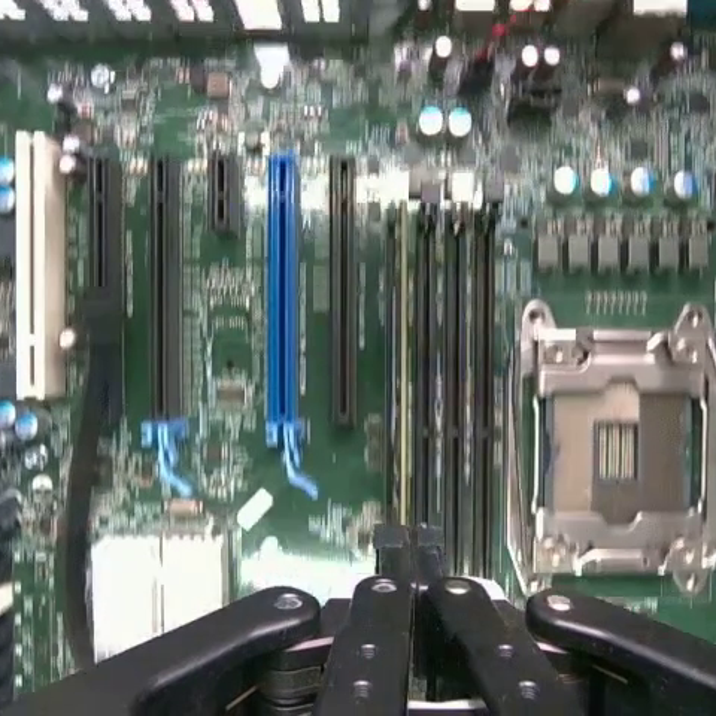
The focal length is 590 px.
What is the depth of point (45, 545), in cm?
20.6
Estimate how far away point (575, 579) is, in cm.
20.7
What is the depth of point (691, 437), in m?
0.205
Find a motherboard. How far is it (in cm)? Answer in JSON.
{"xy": [421, 276], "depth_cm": 20.2}
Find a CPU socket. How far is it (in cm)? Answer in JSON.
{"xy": [616, 409], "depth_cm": 20.3}
